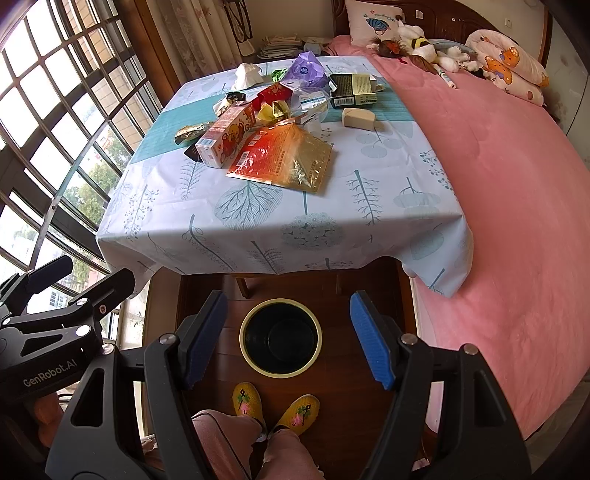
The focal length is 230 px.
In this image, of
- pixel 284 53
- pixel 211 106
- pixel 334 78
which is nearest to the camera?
pixel 334 78

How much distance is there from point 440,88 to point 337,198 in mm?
939

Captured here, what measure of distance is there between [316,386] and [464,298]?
651 millimetres

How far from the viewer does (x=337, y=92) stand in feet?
1.346

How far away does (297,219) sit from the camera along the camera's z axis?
0.983ft

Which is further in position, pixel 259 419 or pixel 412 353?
pixel 259 419

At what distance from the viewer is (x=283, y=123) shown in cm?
35.4

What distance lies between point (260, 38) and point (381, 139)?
1373 millimetres

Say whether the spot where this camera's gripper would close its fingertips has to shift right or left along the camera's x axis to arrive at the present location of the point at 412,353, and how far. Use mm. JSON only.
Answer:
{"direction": "right", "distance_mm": 47}

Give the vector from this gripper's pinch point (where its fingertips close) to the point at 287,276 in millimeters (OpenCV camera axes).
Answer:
(-5, 159, 843)

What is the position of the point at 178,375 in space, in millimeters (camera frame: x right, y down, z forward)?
(-40, 53, 64)

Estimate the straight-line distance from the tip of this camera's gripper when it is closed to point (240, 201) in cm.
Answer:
22.7

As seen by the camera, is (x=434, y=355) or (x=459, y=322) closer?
(x=434, y=355)

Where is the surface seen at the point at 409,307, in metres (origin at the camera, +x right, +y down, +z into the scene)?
(0.382, 0.243, 0.621)

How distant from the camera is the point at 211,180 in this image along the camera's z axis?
36.4cm

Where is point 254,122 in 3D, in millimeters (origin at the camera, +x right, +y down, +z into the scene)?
(-67, -215, 412)

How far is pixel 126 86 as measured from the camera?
631mm

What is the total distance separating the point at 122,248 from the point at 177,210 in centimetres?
19.3

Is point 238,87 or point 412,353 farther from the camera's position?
point 238,87

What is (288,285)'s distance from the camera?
0.951m

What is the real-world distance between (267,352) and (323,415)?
35.3 centimetres

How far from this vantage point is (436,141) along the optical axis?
522 mm

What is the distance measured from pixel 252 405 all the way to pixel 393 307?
26.87 inches

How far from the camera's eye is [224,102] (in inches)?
16.69

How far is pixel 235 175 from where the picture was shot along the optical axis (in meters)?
0.356

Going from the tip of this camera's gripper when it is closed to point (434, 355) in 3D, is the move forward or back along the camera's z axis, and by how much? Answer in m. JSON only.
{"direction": "back", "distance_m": 0.058}

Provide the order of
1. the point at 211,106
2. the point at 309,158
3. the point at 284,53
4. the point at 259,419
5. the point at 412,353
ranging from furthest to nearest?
the point at 284,53 → the point at 259,419 → the point at 211,106 → the point at 309,158 → the point at 412,353
